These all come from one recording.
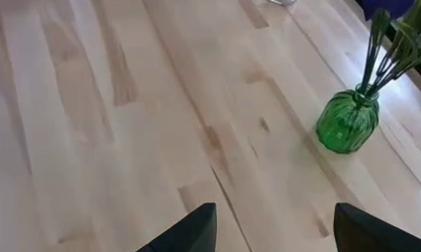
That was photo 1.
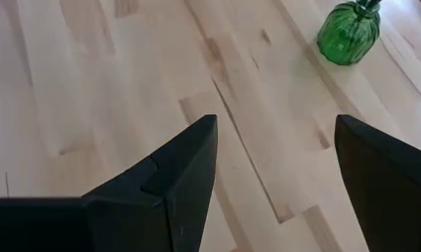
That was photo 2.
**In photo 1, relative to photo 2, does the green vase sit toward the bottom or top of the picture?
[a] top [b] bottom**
b

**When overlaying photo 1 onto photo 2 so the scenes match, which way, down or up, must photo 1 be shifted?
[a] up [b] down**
a

